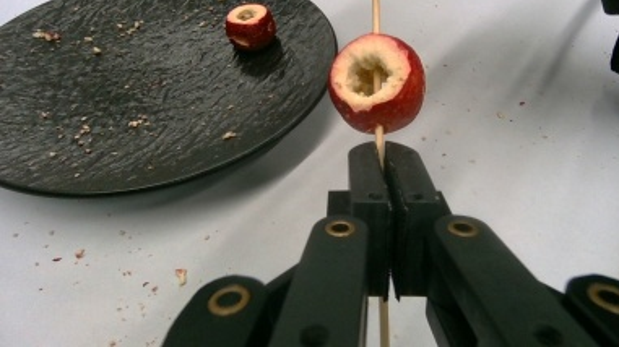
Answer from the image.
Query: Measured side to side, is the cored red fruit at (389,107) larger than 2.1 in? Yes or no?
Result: No.
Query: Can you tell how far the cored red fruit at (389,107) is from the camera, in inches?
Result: 3.8
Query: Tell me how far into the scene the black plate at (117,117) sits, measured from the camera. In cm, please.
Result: 18.8
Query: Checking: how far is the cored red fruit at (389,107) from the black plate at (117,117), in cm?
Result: 16.2
